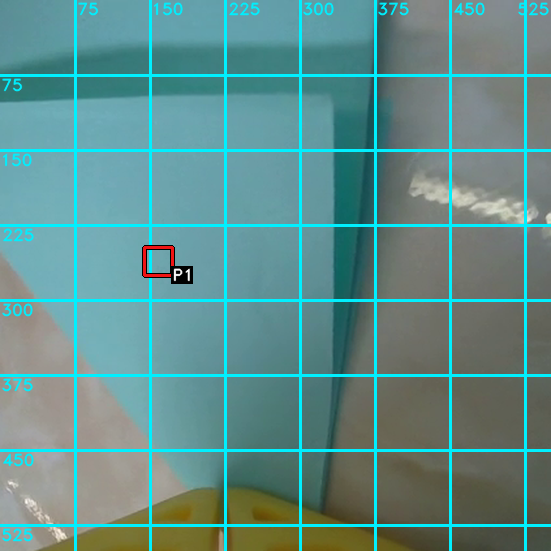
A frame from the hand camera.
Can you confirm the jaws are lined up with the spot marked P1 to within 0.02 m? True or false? False
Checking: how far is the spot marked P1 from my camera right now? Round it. About 0.09 m
